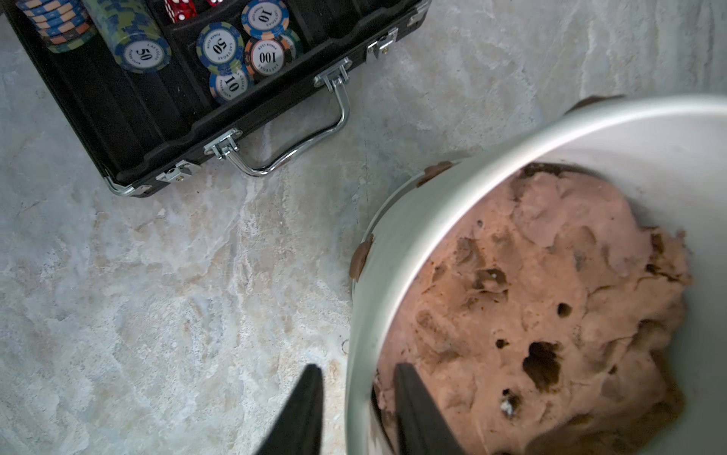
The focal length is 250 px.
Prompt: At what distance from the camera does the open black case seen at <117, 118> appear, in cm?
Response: About 22 cm.

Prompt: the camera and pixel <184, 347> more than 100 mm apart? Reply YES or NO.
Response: YES

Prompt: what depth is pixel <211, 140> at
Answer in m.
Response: Maybe 0.20 m.

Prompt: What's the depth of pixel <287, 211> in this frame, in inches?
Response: Looks like 10 in.

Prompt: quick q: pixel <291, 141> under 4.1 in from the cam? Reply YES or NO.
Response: NO

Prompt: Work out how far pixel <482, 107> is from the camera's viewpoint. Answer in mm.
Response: Estimated at 237 mm.

